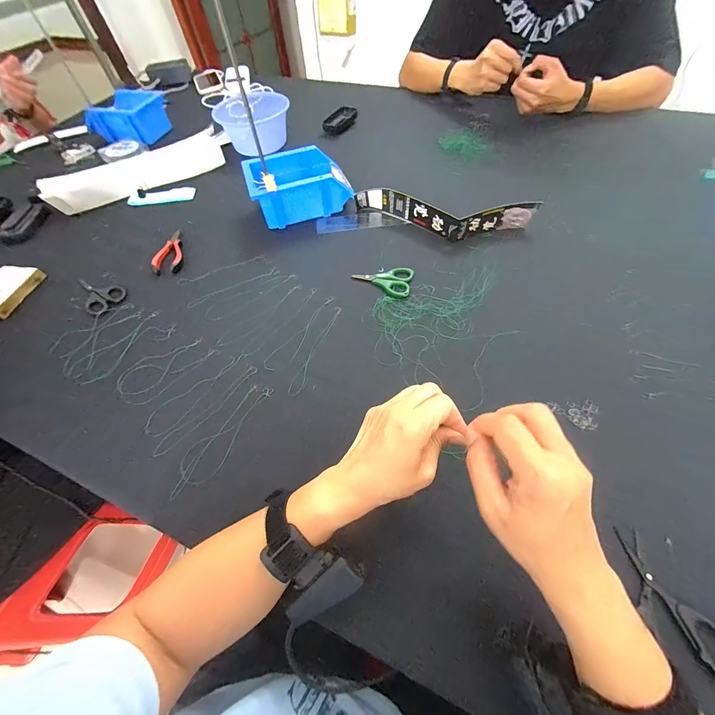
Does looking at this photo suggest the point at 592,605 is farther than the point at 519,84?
No

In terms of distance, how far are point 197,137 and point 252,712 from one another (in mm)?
939

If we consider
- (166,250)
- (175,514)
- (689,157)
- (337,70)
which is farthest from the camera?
(337,70)

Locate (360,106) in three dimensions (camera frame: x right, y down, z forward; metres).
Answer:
(0.009, -0.704, 0.871)

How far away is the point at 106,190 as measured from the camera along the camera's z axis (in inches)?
26.23

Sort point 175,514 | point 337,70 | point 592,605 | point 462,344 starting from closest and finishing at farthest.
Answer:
point 592,605
point 175,514
point 462,344
point 337,70

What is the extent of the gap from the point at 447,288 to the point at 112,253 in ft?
2.021

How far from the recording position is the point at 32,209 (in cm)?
62.9

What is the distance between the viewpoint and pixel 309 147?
592 millimetres

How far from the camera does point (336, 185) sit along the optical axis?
564 mm

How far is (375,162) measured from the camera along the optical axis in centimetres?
74.3

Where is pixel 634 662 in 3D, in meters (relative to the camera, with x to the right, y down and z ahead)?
(0.166, 0.183, 0.186)

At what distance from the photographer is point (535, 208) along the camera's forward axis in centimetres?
52.5

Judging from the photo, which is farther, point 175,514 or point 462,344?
point 462,344

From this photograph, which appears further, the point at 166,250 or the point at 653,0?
the point at 653,0

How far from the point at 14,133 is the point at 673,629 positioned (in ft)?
5.214

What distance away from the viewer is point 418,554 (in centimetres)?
31.7

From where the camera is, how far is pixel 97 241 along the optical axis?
1.970 feet

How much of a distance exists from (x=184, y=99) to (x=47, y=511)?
1238 millimetres

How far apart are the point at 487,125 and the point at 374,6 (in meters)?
1.277

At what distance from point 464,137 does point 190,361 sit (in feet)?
2.531

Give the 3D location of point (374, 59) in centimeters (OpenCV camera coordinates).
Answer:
(8.6, -149.7, 156.0)

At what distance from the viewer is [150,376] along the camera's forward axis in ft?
1.442
